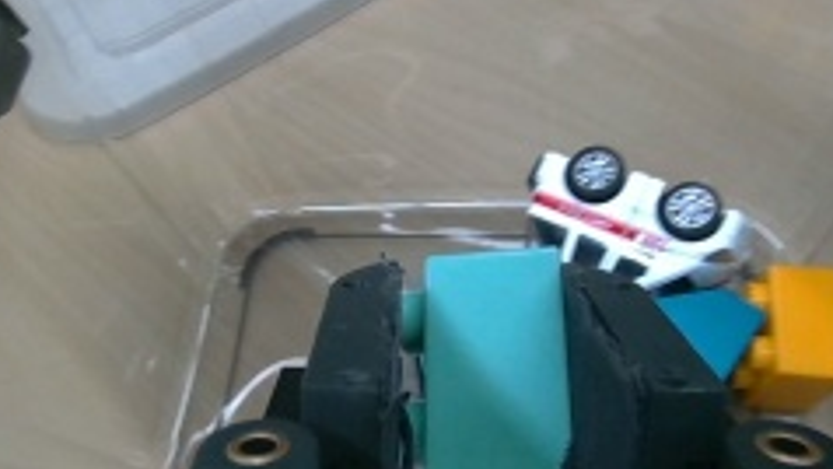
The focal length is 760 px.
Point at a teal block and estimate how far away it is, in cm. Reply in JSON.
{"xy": [495, 320], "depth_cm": 10.1}
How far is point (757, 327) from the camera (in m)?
0.20
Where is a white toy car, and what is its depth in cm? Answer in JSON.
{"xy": [631, 225], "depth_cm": 21.0}
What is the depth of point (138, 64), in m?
0.31
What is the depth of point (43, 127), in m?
0.20
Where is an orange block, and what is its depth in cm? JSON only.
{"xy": [796, 372], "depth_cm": 19.5}
